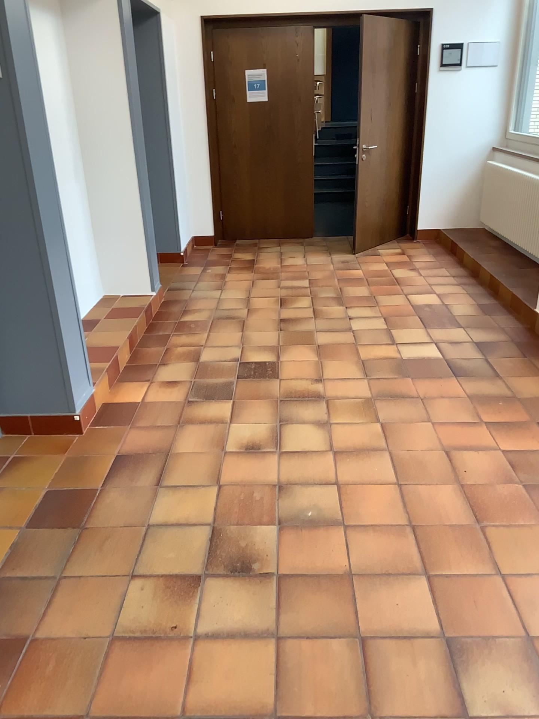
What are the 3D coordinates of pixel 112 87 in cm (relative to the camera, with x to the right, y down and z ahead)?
(-106, -179, 405)

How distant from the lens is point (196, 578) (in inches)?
79.3

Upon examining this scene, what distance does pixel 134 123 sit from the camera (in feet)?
13.8

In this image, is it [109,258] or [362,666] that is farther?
[109,258]

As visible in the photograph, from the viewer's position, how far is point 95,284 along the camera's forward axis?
4449 mm

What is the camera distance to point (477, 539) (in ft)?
7.07

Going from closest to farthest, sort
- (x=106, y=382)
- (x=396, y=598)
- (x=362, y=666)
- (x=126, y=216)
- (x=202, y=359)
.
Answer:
(x=362, y=666) < (x=396, y=598) < (x=106, y=382) < (x=202, y=359) < (x=126, y=216)

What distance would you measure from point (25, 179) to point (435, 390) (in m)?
2.26

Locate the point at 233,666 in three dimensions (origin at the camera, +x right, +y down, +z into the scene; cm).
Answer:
(-10, 89, 170)

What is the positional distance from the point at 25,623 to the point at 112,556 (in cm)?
35

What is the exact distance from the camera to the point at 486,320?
4.19m

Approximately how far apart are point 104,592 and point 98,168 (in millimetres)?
3195

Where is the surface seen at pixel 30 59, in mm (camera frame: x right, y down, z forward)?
(-968, -1192, 2438)

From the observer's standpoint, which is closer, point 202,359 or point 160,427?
point 160,427

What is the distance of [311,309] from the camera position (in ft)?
14.8

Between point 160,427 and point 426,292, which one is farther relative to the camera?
point 426,292

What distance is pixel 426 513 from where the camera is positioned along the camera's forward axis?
7.52ft

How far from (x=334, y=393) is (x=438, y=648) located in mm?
1637

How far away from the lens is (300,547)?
7.02ft

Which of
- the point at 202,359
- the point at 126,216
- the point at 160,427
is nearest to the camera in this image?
the point at 160,427

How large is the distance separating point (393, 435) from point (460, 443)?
12.0 inches

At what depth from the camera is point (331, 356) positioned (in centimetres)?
368

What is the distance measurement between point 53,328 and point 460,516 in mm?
1921
